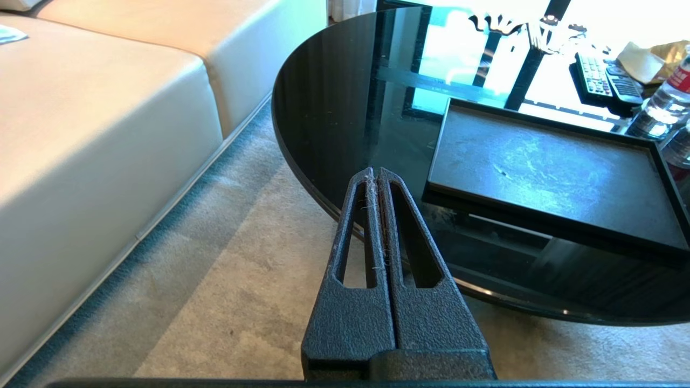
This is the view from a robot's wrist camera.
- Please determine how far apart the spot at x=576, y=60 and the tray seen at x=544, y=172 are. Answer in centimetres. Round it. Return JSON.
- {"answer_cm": 48}
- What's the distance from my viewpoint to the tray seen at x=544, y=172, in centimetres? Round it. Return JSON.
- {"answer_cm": 56}
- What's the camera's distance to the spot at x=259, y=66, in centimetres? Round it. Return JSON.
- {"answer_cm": 111}
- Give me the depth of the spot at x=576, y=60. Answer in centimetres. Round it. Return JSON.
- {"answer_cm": 84}
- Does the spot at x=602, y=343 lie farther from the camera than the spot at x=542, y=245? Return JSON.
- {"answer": true}
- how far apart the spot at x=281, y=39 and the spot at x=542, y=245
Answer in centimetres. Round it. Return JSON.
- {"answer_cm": 108}
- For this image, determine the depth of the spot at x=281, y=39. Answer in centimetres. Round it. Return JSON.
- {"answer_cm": 121}
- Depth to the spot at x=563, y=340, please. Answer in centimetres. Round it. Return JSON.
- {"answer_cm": 82}
